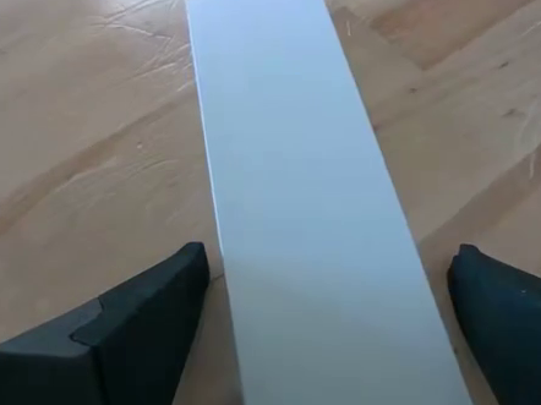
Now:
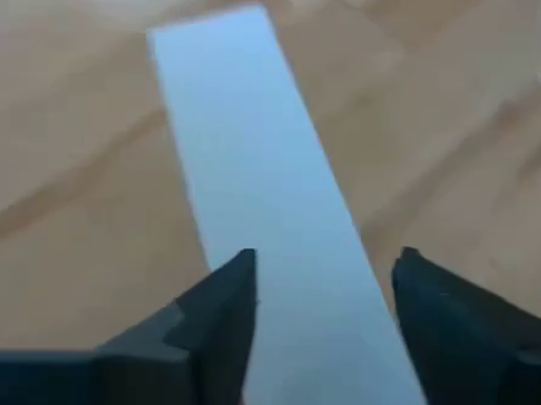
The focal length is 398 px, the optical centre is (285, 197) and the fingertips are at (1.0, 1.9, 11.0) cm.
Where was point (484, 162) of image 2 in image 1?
[527, 214]
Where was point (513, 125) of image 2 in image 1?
out of view
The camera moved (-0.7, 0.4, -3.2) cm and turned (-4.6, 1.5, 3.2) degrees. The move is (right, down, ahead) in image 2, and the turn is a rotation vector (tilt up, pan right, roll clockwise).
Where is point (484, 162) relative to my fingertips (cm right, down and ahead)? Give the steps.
Same point in image 1: (527, 214)
Lens distortion: small
Without the rotation = (527, 214) rotated by (4.6, -1.5, -3.2) degrees = (513, 169)
Disparity in x = 513 − 484 = 29 px
Pixels from centre = 513 − 285 = 228 px
Depth = (focal length × move right − pixels from centre × move ahead) ÷ disparity = (398 × (-0.7) − 228 × (-3.2)) ÷ 29 = (-278.6 − (-729.6)) ÷ 29 = 451 ÷ 29 = 15.6 cm
Right of the camera = (x − centre x) × depth ÷ focal length = (484 − 285) × 15.6 ÷ 398 = 7.8 cm
Down from the camera = (y − centre y) × depth ÷ focal length = (162 − 197) × 15.6 ÷ 398 = -1.4 cm
From the fingertips = (right, down, depth) − fingertips = (7.8, -1.4, 15.6) − (1.0, 1.9, 11.0) = (6.8, -3.3, 4.6) cm
Is that point where the fingertips would close? no
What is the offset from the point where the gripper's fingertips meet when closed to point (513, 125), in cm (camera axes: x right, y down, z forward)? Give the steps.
Same point in image 1: out of view, so can't triangulate
Depth ≈ 16.4 cm
Right of the camera = (x − centre x) × depth ÷ focal length = (513 − 285) × 16.4 ÷ 398 = 9.4 cm
Down from the camera = (y − centre y) × depth ÷ focal length = (125 − 197) × 16.4 ÷ 398 = -3.0 cm
From the fingertips = (right, down, depth) − fingertips = (9.4, -3.0, 16.4) − (1.0, 1.9, 11.0) = (8.4, -4.9, 5.4) cm
Is that point where the fingertips would close? no
